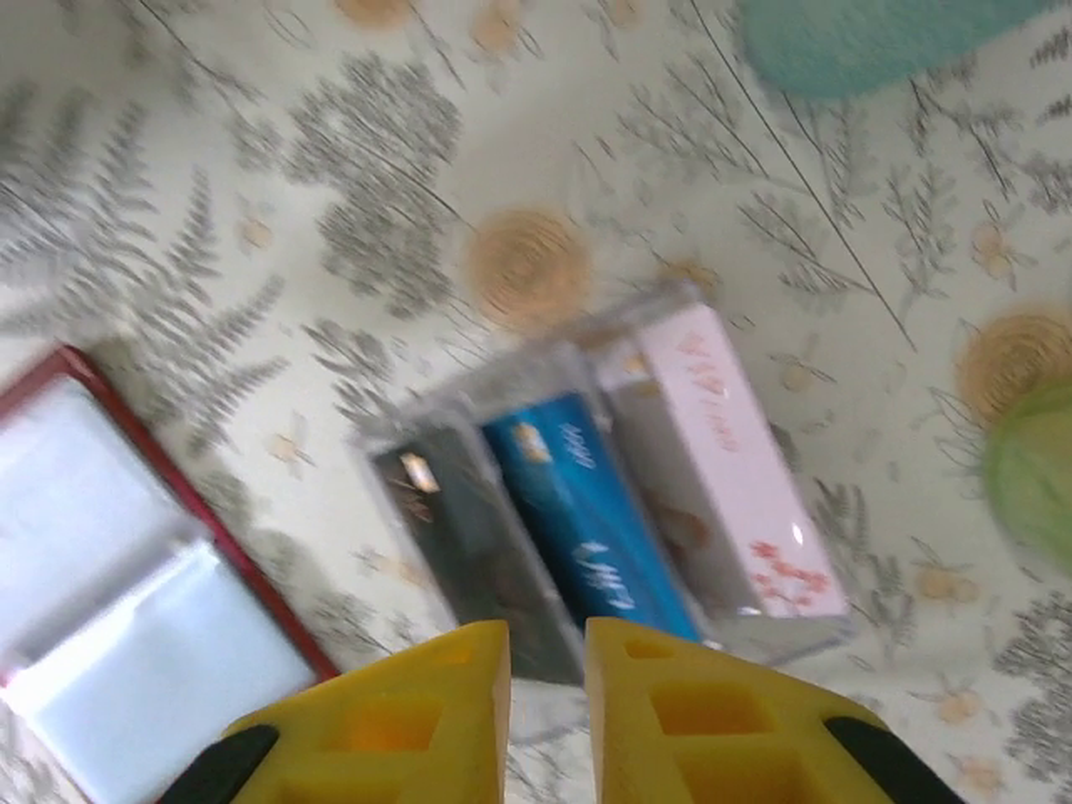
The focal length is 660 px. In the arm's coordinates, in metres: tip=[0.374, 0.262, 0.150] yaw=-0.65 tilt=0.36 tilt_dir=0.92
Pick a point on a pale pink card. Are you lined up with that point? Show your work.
Pale pink card: pixel (741, 478)
Where the gripper would land: (544, 500)
Error right in the picture ≈ 0.050 m
Error up in the picture ≈ 0.010 m
Picture right, in the arm's axes = (cos(yaw), sin(yaw)) = (cos(-0.65), sin(-0.65)) = (0.796, -0.605)
Picture up, in the arm's axes = (-sin(yaw), cos(yaw)) = (0.605, 0.796)
Move = error right × picture right + error up × picture up = 0.050 × (0.796, -0.605) + 0.010 × (0.605, 0.796) = (0.046, -0.022) m
Goal = tip + move = (0.374, 0.262) + (0.046, -0.022) = (0.420, 0.240) m
Length of the move = √(0.046² + (-0.022)²) = 0.051 m
Lined up (within 0.02 m)? 0.051 ≥ 0.02, so no
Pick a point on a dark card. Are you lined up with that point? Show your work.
Dark card: pixel (456, 541)
Where the gripper would land: (544, 500)
Error right in the picture ≈ -0.028 m
Error up in the picture ≈ -0.015 m
Picture right, in the arm's axes = (cos(yaw), sin(yaw)) = (cos(-0.65), sin(-0.65)) = (0.796, -0.605)
Picture up, in the arm's axes = (-sin(yaw), cos(yaw)) = (0.605, 0.796)
Move = error right × picture right + error up × picture up = -0.028 × (0.796, -0.605) + (-0.015) × (0.605, 0.796) = (-0.031, 0.005) m
Goal = tip + move = (0.374, 0.262) + (-0.031, 0.005) = (0.343, 0.267) m
Length of the move = √((-0.031)² + 0.005²) = 0.031 m
Lined up (within 0.02 m)? 0.031 ≥ 0.02, so no
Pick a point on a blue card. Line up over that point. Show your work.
Blue card: pixel (592, 523)
Where the gripper would land: (544, 500)
Error right in the picture ≈ 0.013 m
Error up in the picture ≈ -0.005 m
Picture right, in the arm's axes = (cos(yaw), sin(yaw)) = (cos(-0.65), sin(-0.65)) = (0.796, -0.605)
Picture up, in the arm's axes = (-sin(yaw), cos(yaw)) = (0.605, 0.796)
Move = error right × picture right + error up × picture up = 0.013 × (0.796, -0.605) + (-0.005) × (0.605, 0.796) = (0.007, -0.012) m
Goal = tip + move = (0.374, 0.262) + (0.007, -0.012) = (0.381, 0.250) m
Length of the move = √(0.007² + (-0.012)²) = 0.014 m
Lined up before the move (within 0.02 m)? 0.014 < 0.02, so yes
